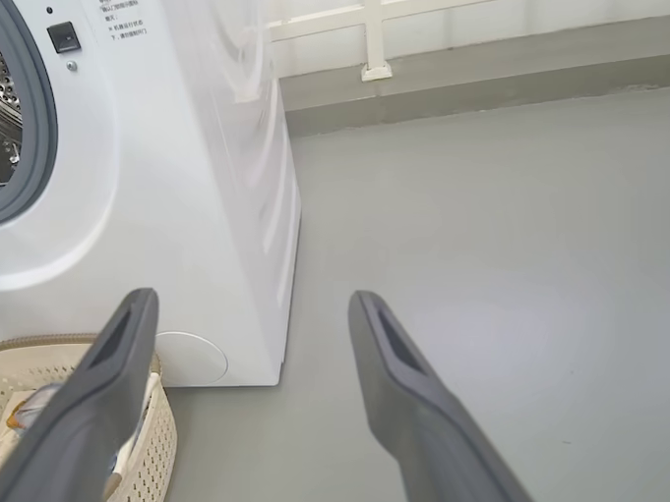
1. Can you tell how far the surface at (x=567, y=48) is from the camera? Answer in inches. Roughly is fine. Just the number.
49
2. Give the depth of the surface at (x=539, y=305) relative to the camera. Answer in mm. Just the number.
710
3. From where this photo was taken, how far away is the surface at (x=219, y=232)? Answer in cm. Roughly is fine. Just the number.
46
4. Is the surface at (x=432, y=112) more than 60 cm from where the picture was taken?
yes
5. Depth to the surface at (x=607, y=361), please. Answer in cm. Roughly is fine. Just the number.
63
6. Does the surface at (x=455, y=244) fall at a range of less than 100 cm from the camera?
yes
